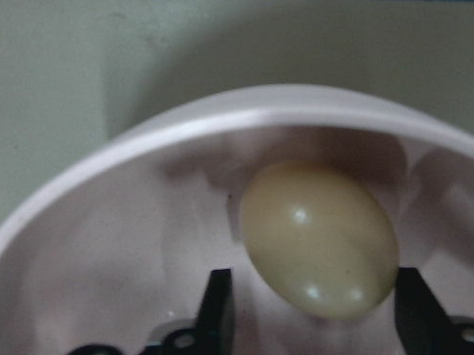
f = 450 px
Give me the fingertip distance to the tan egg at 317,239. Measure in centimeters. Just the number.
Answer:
4.6
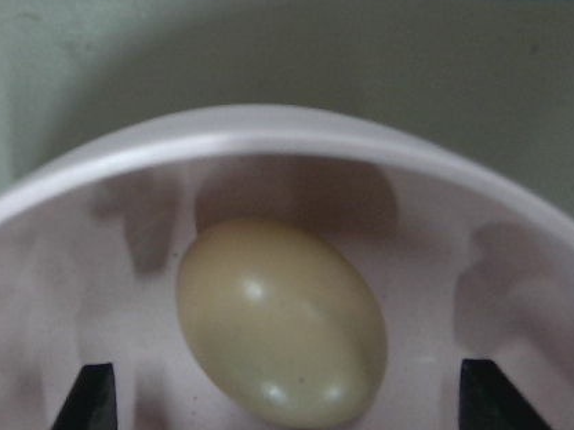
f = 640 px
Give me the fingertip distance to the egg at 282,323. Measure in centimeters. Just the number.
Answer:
3.1
